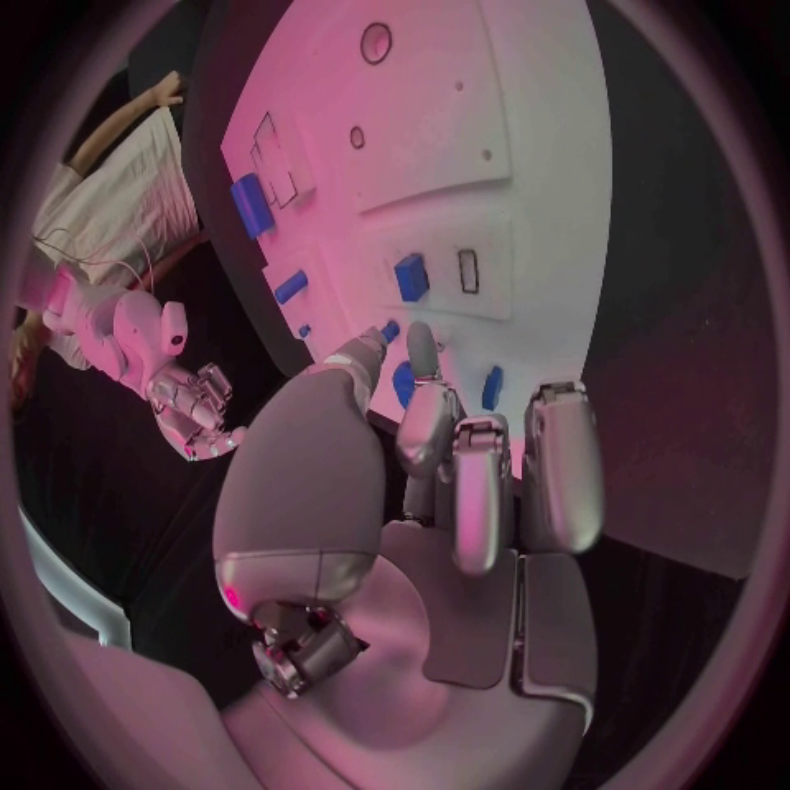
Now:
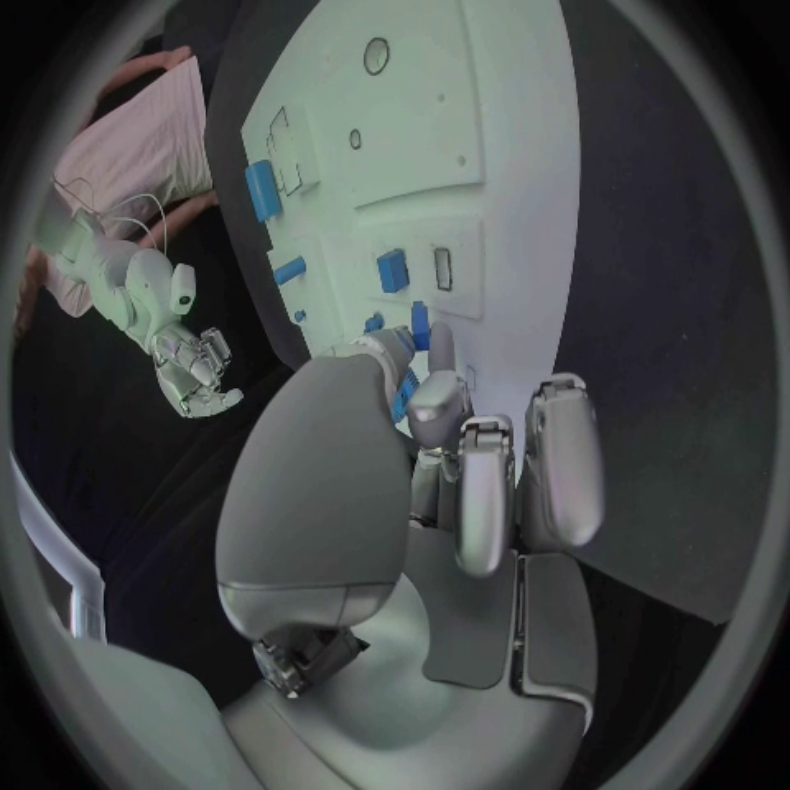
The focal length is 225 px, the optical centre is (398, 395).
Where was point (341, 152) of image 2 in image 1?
[340, 153]
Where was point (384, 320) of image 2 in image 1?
[399, 327]
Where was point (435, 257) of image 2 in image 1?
[459, 260]
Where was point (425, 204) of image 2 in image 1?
[444, 203]
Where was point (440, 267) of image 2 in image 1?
[465, 269]
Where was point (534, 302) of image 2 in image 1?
[565, 299]
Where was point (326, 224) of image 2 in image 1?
[328, 233]
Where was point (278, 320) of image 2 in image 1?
[281, 338]
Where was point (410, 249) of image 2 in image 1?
[429, 253]
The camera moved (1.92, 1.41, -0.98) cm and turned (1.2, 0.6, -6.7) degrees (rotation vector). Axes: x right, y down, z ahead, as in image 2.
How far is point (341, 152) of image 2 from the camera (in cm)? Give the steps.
Same point in image 1: (340, 153)
Lens distortion: too large to triangulate
Depth: about 13.3 cm
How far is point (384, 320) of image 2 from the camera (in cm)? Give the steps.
Same point in image 1: (399, 327)
Lens distortion: too large to triangulate
Depth: about 21.8 cm
